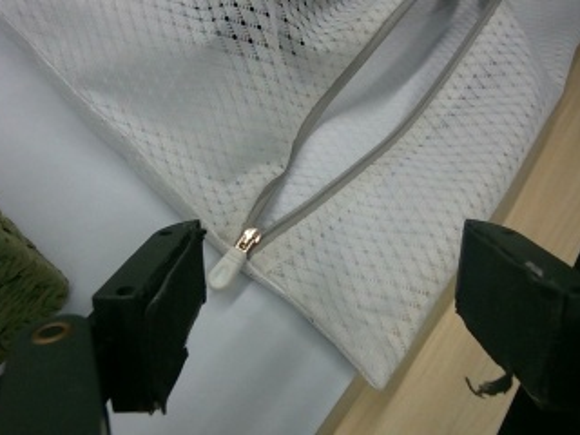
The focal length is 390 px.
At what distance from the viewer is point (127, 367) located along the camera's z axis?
0.226 ft

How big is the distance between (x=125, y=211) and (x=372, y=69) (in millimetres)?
165

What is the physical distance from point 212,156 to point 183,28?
0.060 metres

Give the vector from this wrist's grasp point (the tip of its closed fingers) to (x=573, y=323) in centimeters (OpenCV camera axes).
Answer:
(3.5, 1.0, -4.9)

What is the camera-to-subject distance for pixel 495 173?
0.192 meters

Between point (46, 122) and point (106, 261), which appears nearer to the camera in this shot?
point (106, 261)

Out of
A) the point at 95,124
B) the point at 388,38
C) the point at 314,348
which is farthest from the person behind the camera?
the point at 388,38

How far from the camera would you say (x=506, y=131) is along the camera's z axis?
0.200 meters

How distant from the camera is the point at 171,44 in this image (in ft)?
0.603

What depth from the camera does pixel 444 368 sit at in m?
0.172

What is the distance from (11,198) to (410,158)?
0.201m

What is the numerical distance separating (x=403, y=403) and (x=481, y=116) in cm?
15.0

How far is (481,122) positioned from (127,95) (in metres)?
0.181

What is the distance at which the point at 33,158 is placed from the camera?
8.13 inches

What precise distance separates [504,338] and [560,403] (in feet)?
0.047

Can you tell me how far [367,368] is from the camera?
154 millimetres

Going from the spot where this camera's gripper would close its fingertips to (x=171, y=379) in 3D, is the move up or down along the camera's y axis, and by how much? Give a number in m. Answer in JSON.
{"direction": "down", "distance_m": 0.024}

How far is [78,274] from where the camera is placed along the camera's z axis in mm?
175

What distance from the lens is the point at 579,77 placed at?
26.5 centimetres

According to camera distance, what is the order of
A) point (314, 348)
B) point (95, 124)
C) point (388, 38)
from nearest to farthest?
point (314, 348) < point (95, 124) < point (388, 38)

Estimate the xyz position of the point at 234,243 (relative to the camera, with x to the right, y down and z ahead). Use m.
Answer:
(-0.025, 0.012, 0.179)

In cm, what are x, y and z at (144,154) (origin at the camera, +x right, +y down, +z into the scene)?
(-7.0, -3.0, 19.1)

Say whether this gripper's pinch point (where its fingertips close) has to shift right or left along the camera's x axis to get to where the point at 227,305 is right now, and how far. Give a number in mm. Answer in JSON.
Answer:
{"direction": "left", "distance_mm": 40}

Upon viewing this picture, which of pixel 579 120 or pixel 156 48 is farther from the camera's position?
pixel 579 120

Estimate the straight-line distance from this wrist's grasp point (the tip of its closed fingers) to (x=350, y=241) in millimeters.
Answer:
68

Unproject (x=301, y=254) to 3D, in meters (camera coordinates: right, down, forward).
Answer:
(0.005, 0.016, 0.175)

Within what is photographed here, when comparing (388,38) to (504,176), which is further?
(388,38)
